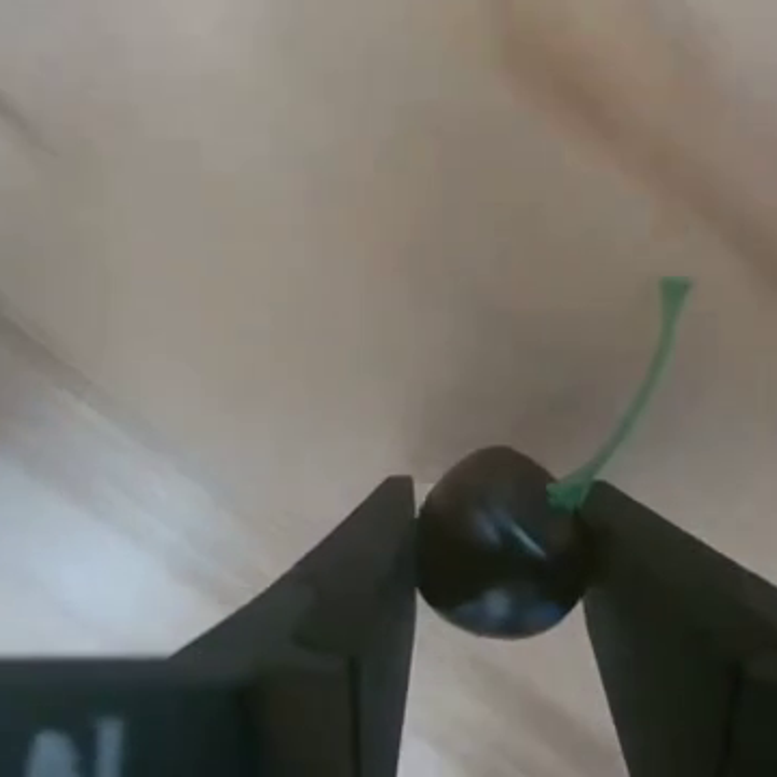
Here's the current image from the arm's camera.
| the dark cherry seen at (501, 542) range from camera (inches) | 3.6 |
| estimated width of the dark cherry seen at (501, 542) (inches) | 1.0 |
